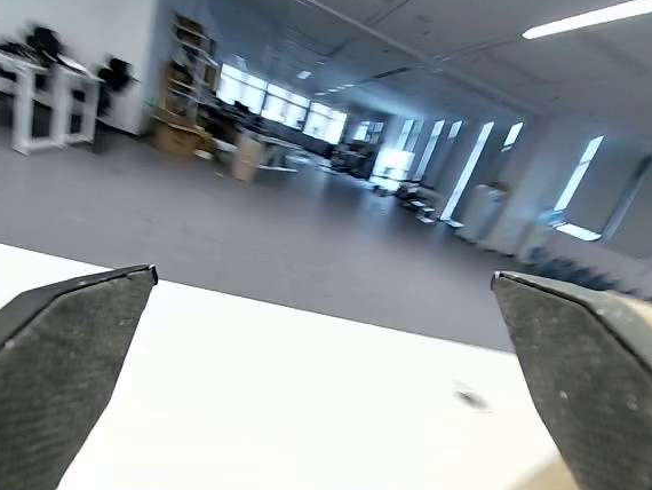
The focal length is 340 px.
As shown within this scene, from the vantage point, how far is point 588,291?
0.068 metres

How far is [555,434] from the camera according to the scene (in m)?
0.070

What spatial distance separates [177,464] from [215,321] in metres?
0.200

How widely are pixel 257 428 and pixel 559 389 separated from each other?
0.294 meters

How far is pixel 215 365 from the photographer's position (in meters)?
0.365

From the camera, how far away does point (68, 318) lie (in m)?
0.067

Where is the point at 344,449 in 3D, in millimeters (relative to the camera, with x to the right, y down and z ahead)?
(17, 187, 308)

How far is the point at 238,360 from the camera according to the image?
384mm

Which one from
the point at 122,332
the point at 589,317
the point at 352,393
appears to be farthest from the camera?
the point at 352,393

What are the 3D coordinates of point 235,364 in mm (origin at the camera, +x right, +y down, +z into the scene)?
(-100, 131, 376)

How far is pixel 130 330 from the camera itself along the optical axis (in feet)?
0.294

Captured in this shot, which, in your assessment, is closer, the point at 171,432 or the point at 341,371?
the point at 171,432

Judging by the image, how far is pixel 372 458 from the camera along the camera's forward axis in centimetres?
30.6

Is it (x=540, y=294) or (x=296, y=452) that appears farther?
(x=296, y=452)

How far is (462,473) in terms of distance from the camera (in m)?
0.320

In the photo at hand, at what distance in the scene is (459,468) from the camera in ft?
1.064

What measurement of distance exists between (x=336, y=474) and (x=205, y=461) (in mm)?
106

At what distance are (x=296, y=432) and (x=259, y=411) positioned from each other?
0.041 m

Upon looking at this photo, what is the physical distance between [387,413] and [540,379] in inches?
13.37

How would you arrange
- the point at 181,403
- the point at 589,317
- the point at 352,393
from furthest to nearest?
the point at 352,393 → the point at 181,403 → the point at 589,317

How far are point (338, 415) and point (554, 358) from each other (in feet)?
1.050

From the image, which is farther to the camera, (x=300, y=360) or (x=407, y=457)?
(x=300, y=360)

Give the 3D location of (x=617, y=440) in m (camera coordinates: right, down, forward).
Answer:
(0.045, 0.030, 0.052)
